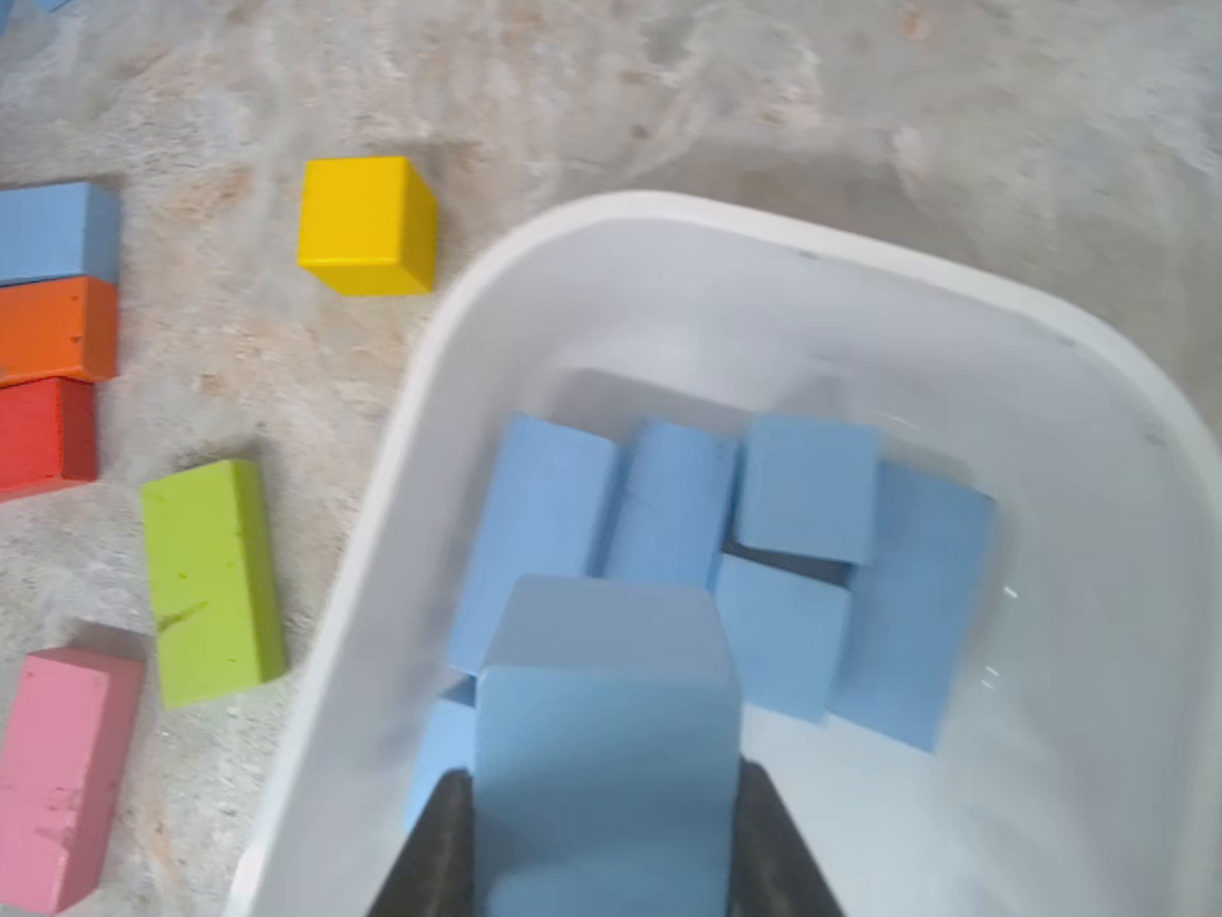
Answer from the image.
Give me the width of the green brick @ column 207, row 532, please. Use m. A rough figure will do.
0.03
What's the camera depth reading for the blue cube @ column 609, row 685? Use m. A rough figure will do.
0.08
